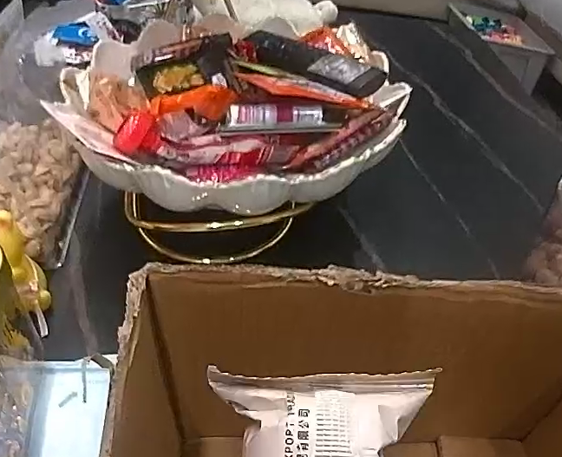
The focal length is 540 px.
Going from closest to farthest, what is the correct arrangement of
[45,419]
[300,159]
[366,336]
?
[366,336]
[45,419]
[300,159]

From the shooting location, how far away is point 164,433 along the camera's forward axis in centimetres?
24.2

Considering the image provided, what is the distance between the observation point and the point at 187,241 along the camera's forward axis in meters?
0.440

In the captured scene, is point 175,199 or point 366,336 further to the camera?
point 175,199

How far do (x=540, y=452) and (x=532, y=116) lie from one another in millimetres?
531

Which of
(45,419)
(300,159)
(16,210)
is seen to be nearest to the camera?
(45,419)

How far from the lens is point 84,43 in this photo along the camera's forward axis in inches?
22.41

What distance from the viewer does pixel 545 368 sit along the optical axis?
24.7cm

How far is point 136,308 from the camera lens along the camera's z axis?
194 mm

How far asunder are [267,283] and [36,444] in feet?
0.681

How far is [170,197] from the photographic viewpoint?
342mm

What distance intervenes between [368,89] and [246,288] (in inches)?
10.02

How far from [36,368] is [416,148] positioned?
0.439 m

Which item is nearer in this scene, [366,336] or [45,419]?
[366,336]

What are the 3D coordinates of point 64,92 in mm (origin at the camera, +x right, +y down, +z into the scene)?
(-176, -119, 408)

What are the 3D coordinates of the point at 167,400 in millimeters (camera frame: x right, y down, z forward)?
(-58, 84, 254)

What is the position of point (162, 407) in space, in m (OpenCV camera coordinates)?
(-0.057, 0.083, 0.238)

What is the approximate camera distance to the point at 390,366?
0.246 meters

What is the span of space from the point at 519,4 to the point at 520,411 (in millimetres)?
1723

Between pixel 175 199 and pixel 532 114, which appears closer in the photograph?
pixel 175 199

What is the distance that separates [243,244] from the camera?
0.443 meters

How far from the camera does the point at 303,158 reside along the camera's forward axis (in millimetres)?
384

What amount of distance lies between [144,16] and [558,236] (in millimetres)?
619
